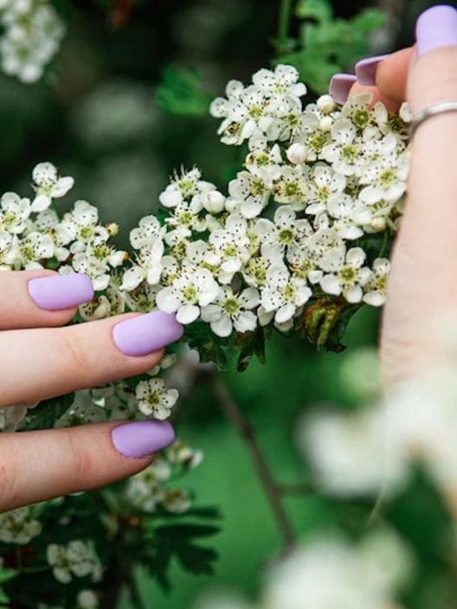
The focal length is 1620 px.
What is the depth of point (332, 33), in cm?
49.0
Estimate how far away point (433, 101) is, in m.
0.327
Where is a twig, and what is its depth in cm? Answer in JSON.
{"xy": [256, 460], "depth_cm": 50.3}
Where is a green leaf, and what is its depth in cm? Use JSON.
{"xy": [181, 550], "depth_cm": 43.9}
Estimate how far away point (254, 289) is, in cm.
34.1
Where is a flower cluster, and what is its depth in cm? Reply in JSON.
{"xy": [276, 213], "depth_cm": 34.4}
